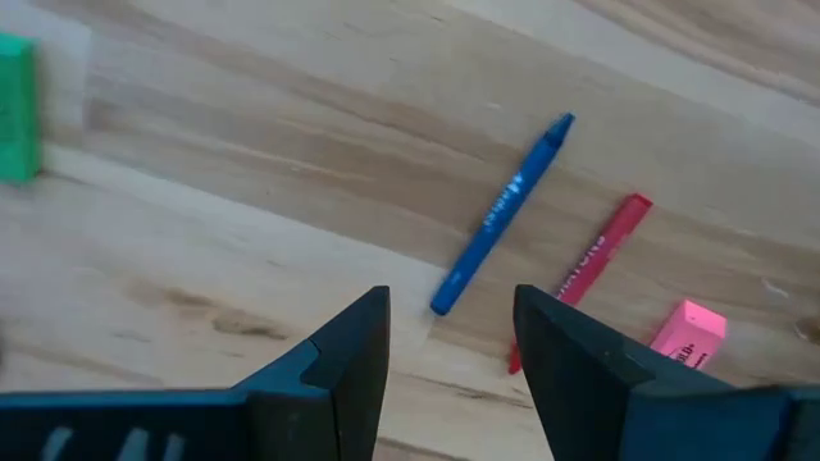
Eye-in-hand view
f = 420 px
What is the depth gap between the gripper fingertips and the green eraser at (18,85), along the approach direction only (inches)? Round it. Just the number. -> 2
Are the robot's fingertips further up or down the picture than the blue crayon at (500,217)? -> down
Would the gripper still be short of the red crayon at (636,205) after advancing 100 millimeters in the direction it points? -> no
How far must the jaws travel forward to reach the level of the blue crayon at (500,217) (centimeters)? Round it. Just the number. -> 5
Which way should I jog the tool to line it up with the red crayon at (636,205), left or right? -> right
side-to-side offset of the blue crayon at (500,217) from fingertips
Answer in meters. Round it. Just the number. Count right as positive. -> +0.02
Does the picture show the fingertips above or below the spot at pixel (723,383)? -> above
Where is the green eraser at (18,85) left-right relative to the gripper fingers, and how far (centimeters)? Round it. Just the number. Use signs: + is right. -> -14
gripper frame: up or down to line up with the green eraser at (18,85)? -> up
